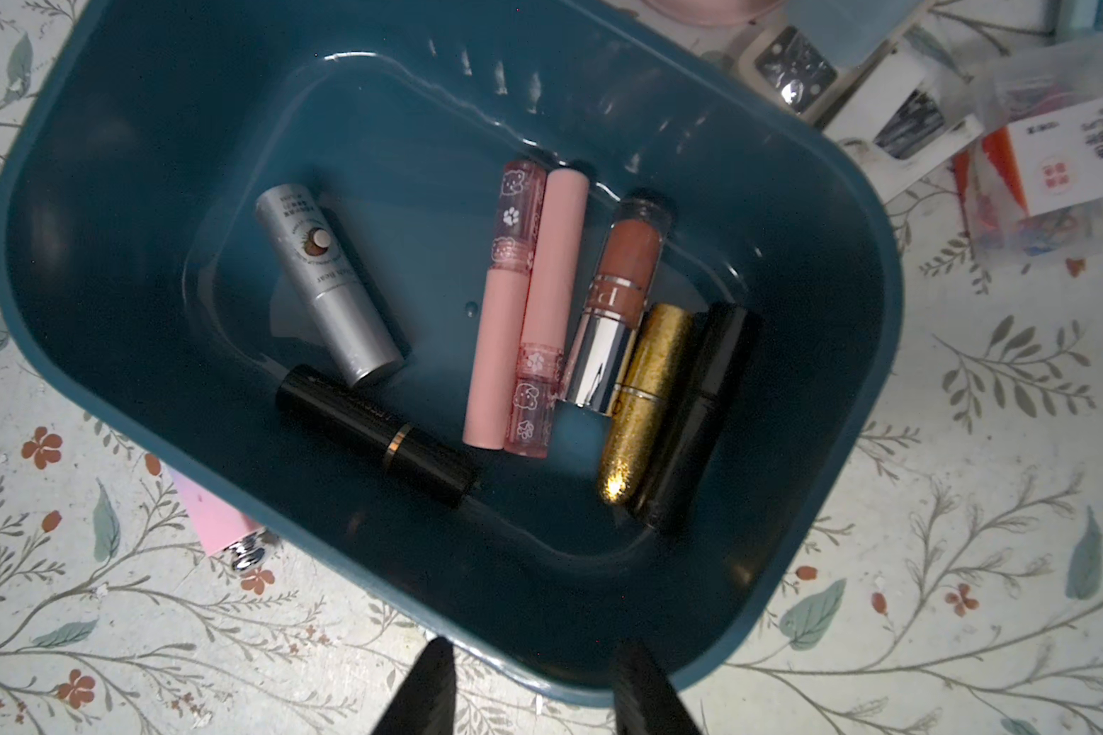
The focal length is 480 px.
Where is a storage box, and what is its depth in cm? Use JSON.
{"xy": [103, 200], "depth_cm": 15.8}
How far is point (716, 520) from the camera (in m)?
0.167
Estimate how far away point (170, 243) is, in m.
0.185
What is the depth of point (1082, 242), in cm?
17.5
